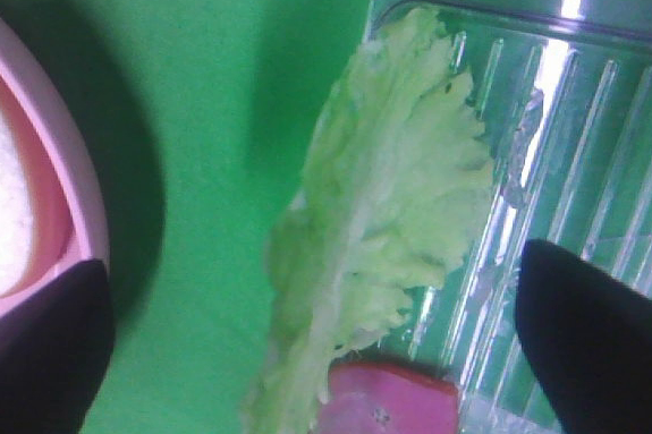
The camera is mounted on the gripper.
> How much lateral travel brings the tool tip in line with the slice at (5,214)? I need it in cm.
Left by 8.9 centimeters.
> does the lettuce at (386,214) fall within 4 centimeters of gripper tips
No.
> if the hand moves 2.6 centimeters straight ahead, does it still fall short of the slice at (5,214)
Yes.
